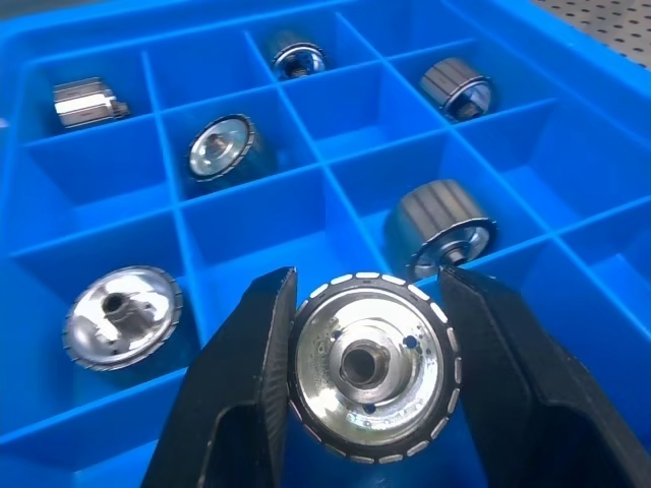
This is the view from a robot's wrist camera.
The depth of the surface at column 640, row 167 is 0.137 m.
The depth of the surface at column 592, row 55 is 0.148 m.
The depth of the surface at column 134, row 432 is 0.110 m.
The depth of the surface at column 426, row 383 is 0.088 m.
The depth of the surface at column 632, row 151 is 0.139 m.
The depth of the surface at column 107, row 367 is 0.114 m.
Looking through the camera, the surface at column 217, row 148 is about 0.168 m away.
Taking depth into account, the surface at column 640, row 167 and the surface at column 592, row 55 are 0.047 m apart.
